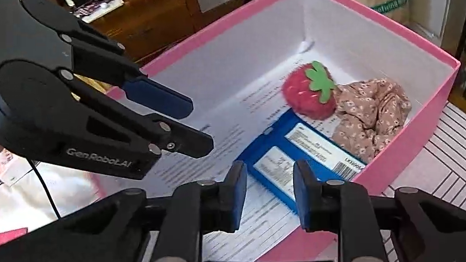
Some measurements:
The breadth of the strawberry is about 2.1 in.
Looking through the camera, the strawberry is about 14.0 in away.
